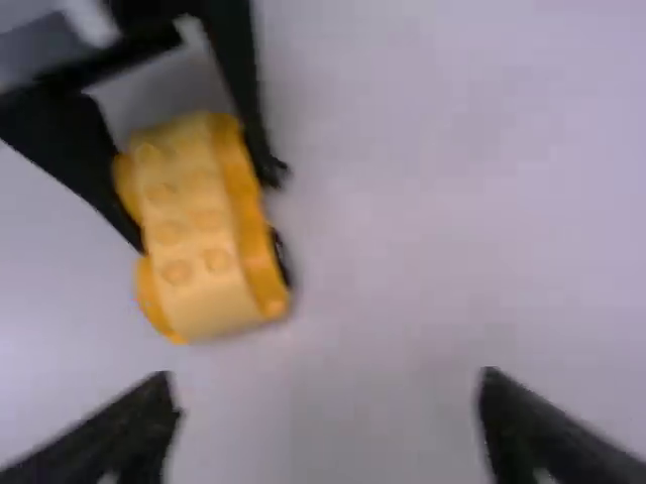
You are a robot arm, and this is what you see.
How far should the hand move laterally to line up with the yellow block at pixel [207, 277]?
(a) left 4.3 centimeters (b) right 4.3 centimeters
a
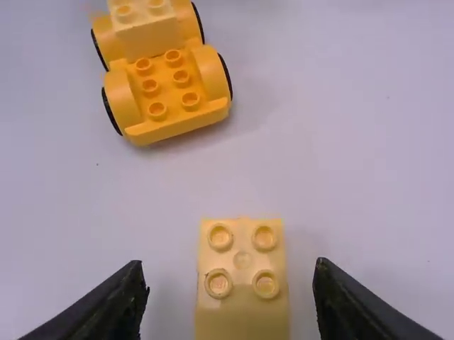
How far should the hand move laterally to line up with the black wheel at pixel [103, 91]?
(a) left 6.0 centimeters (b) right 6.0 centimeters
a
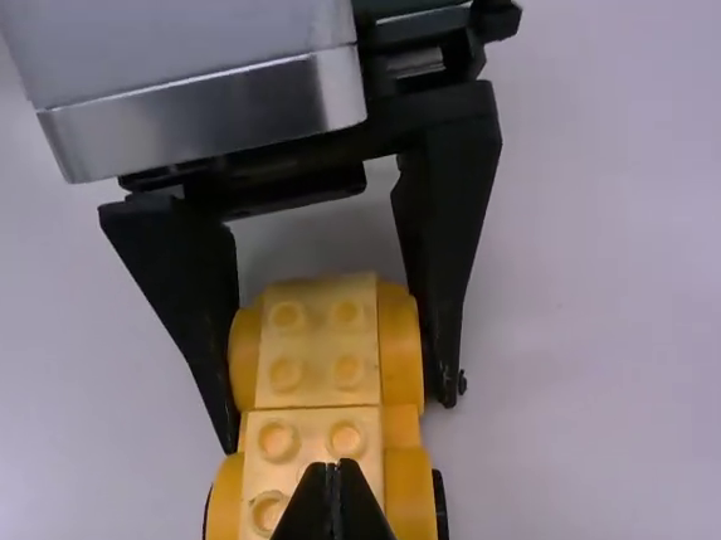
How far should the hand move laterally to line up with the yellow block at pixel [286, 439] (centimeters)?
left 1.1 centimeters
